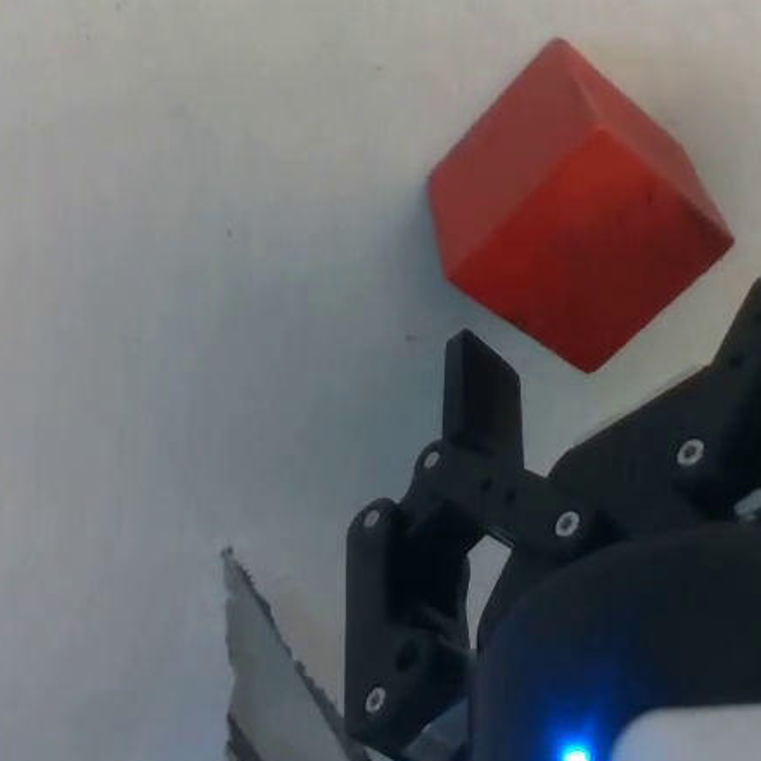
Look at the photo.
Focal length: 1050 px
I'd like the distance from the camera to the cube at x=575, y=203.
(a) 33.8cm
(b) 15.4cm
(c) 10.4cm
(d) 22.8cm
d
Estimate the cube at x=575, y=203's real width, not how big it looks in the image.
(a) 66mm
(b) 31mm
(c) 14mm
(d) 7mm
a
